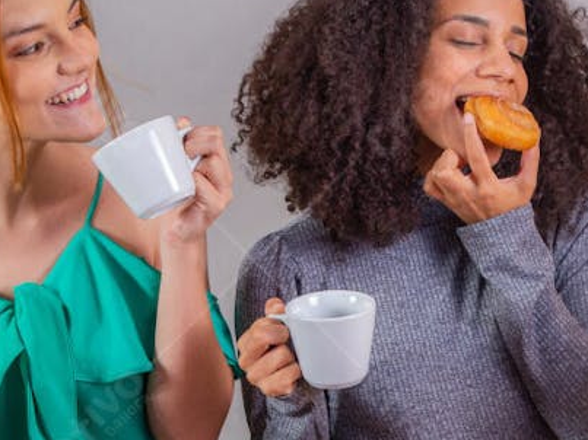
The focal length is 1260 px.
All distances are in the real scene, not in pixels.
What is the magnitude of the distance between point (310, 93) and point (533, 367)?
1.77 ft

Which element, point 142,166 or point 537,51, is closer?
point 142,166

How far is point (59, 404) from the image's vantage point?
5.99 ft

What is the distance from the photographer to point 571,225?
6.14 ft

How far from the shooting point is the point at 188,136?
5.73 ft

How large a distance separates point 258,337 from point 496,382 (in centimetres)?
36

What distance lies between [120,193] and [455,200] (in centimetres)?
45

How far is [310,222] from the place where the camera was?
1.90 m

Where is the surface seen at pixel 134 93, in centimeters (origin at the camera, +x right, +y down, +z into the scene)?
(-34, -27, 277)

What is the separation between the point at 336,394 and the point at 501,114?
1.52 feet

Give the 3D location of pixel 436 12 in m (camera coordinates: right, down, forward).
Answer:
(0.21, -0.30, 1.84)

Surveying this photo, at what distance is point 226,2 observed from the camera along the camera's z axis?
2761 millimetres

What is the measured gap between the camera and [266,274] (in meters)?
1.84

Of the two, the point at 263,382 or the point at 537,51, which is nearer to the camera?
the point at 263,382

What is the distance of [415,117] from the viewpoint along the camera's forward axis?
1.86m

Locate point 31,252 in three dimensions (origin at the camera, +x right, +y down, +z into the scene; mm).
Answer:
(-383, 49, 1904)

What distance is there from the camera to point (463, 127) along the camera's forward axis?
5.80ft

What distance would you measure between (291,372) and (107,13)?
1.34 meters

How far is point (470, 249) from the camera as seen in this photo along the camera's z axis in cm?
174

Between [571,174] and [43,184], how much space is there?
80cm
